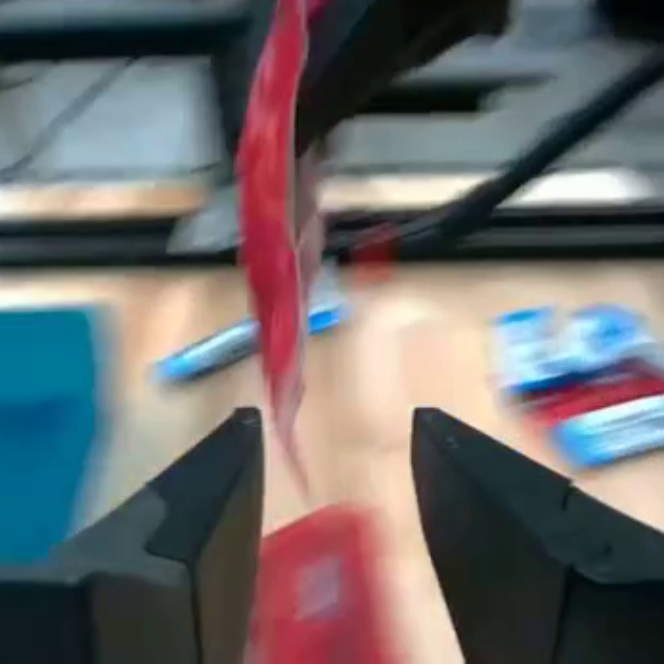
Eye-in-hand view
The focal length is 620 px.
Teleop check — nudging the hand 63 millimetres forward, would it still be short of the red packet near (318, 624)? Answer: Yes.
What vertical offset, in the gripper frame, lies between the red packet near (318, 624) and the gripper's approach axis (millimetres)? Answer: 164 millimetres down.
